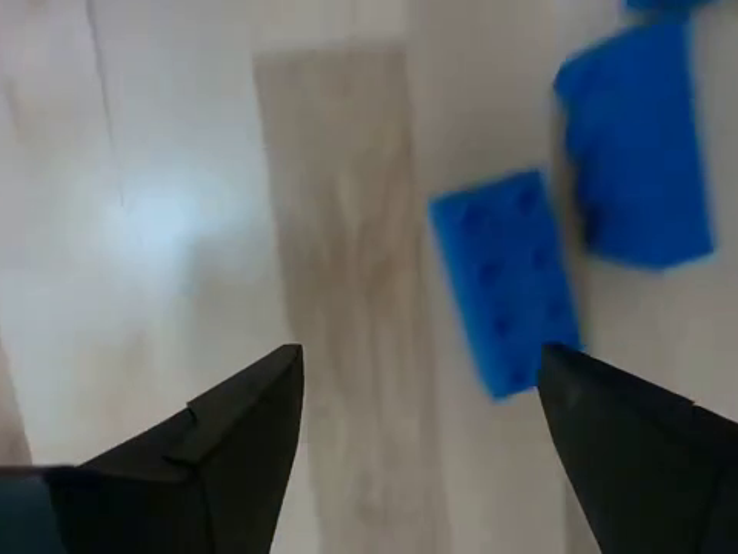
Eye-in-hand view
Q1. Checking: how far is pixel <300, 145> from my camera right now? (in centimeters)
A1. 15.3 centimeters

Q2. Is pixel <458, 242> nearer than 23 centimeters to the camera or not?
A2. yes

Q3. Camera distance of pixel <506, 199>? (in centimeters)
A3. 14.2 centimeters

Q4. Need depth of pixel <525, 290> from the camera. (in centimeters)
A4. 14.6 centimeters

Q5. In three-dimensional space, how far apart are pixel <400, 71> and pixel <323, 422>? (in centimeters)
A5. 11.6 centimeters

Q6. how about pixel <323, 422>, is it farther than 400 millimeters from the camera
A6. no

